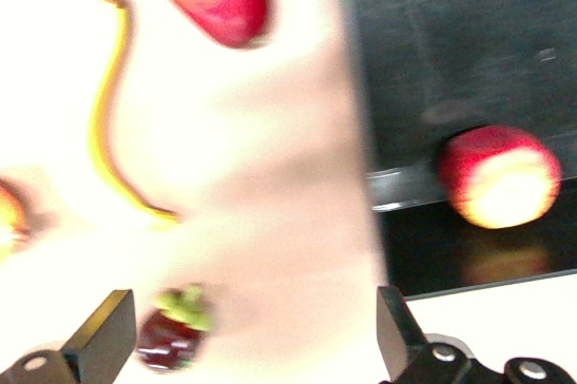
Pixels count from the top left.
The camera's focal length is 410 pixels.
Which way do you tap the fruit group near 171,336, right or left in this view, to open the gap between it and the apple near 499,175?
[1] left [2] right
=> 1
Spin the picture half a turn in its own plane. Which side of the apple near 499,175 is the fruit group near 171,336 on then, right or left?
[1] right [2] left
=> 1
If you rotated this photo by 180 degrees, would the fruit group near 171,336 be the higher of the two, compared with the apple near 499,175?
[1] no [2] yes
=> 2
